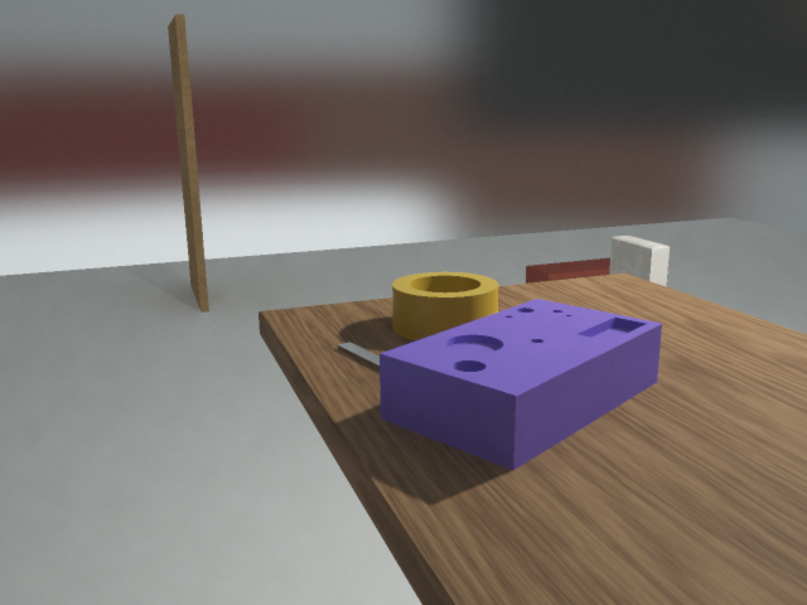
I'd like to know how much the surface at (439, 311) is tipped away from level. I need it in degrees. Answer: roughly 90°
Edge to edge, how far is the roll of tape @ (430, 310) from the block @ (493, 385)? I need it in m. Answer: roughly 0.060 m
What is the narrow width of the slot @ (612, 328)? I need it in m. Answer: roughly 0.029 m
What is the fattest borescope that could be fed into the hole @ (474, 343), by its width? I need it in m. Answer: roughly 0.045 m
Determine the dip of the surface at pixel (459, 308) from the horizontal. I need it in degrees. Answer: roughly 90°
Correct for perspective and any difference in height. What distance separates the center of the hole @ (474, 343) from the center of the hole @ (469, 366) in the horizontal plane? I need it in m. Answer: roughly 0.051 m
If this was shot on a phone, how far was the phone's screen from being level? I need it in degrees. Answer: roughly 75°
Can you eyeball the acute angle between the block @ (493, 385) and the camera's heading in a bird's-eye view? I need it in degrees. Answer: roughly 43°
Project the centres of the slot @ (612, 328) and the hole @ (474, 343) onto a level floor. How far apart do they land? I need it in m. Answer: roughly 0.122 m
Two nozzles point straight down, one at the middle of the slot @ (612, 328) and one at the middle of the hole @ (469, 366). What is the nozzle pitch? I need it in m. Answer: roughly 0.151 m
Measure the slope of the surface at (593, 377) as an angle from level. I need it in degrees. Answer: roughly 90°
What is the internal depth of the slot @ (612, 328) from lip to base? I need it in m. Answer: roughly 0.009 m
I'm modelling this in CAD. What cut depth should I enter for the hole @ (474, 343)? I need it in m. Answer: roughly 0.006 m
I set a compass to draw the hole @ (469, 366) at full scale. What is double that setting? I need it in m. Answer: roughly 0.024 m
